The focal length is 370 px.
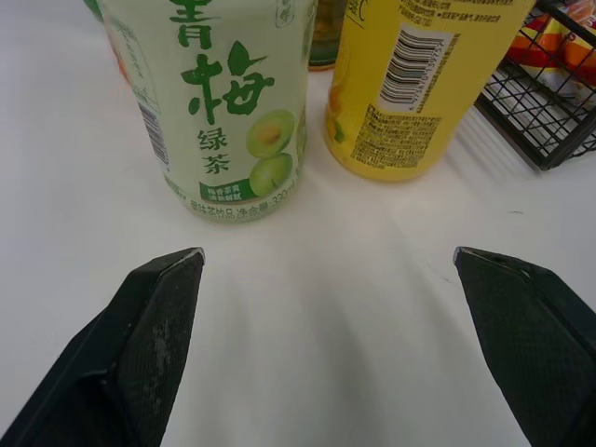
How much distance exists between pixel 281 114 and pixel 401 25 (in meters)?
0.047

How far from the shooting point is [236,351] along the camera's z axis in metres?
0.135

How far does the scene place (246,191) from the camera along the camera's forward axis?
13.9cm

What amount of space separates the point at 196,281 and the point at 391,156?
0.100 metres

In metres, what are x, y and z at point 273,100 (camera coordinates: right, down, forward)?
(-0.008, -0.037, 0.110)

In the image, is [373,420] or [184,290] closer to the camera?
[184,290]

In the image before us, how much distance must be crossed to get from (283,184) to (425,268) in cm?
7.1

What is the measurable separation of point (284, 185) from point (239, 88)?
56mm

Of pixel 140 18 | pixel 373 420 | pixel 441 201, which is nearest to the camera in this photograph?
pixel 140 18

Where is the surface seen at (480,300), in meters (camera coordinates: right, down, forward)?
(0.045, 0.019, 0.090)

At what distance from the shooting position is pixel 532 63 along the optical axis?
0.214 m

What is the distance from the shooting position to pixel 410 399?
0.131 m

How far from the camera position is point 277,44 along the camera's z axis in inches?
3.72

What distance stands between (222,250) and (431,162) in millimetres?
102

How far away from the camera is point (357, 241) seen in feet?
0.534

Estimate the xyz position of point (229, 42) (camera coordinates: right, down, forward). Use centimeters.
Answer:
(-1.7, -4.4, 8.8)

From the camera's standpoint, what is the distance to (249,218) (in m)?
0.156

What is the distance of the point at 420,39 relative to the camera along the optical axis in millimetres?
113

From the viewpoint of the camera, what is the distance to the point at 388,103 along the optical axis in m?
0.137

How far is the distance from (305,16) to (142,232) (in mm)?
108

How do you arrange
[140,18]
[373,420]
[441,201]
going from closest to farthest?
[140,18], [373,420], [441,201]

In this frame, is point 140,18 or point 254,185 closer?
point 140,18

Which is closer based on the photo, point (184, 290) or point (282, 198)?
point (184, 290)
